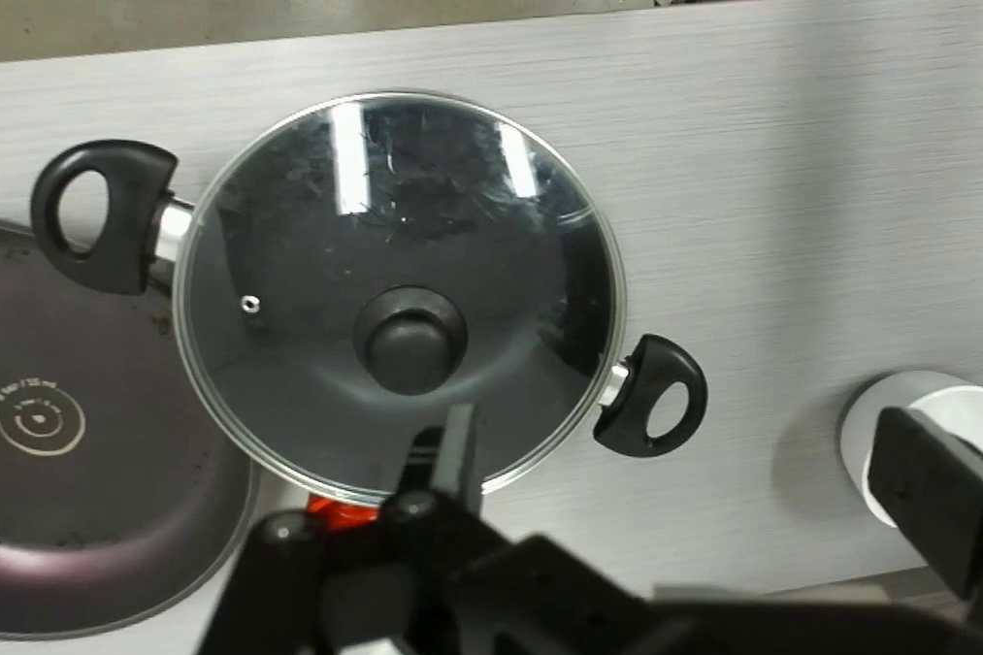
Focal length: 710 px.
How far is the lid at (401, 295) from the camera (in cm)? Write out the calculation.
Real span: about 24.5 cm
Edge pixels: (177, 323), (619, 269)
Apparent span = sqrt((619 - 177)^2 + (323 - 269)^2) = 445 px
Distance = focal length * real span / apparent span = 710 * 24.5 / 445 = 39.1 cm
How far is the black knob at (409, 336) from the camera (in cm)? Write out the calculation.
Real span: about 5.6 cm
Edge pixels: (374, 298), (447, 378)
Apparent span = sqrt((447 - 374)^2 + (378 - 298)^2) = 108 px
Distance = focal length * real span / apparent span = 710 * 5.6 / 108 = 36.8 cm
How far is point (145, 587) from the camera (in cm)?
53.5
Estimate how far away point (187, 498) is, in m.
0.550
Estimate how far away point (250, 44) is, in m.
0.434
